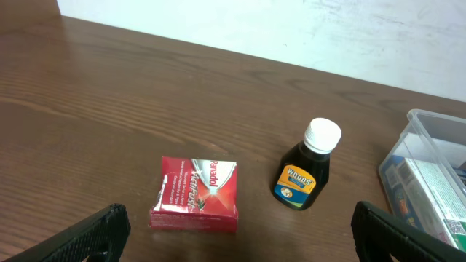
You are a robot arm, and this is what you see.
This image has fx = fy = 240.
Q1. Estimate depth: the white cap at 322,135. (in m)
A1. 0.214 m, roughly.

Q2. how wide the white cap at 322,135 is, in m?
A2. Roughly 0.030 m.

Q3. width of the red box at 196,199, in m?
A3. Somewhere near 0.077 m.

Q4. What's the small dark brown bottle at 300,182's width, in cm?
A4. It's about 4.6 cm across.

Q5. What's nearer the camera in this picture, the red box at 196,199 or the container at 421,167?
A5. Pretty sure it's the red box.

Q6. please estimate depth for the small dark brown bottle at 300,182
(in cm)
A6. Maybe 24.8 cm.

